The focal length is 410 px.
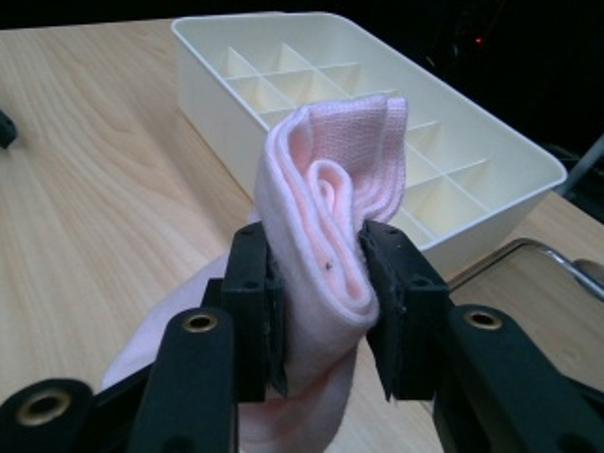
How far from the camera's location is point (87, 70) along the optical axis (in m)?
0.405

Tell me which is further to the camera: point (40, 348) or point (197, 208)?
point (197, 208)

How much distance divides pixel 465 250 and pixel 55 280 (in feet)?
0.842

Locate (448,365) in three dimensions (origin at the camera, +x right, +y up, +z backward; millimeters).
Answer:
(24, -23, -68)

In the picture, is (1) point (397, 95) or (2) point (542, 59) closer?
(1) point (397, 95)

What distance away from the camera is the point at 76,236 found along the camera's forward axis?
263 millimetres

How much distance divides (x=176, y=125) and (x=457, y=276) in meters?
0.273

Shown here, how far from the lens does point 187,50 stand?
1.044 feet

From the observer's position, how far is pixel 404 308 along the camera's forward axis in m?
0.071

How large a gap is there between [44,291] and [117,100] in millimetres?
218

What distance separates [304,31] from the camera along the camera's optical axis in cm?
42.8

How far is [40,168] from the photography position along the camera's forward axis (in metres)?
0.298

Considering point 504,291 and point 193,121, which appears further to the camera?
point 193,121

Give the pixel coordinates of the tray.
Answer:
[408,142]

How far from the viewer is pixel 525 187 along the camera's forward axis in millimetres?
329

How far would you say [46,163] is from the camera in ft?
0.995

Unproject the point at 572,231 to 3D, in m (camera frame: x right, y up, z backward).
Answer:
(0.250, -0.004, -0.391)

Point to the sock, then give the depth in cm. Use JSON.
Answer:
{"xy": [335, 202], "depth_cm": 9.7}

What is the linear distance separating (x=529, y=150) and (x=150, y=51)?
0.400m
